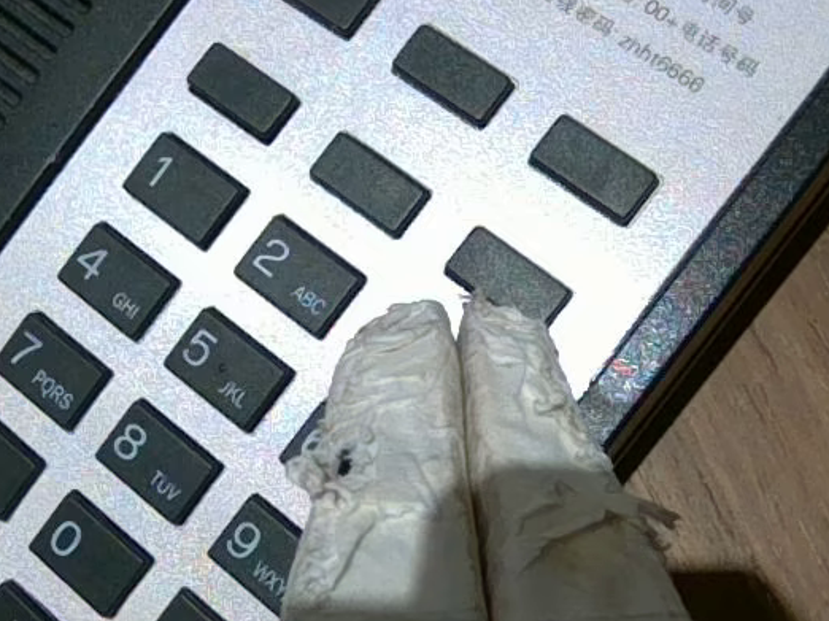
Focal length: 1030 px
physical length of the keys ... 15 mm
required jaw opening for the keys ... 10 mm
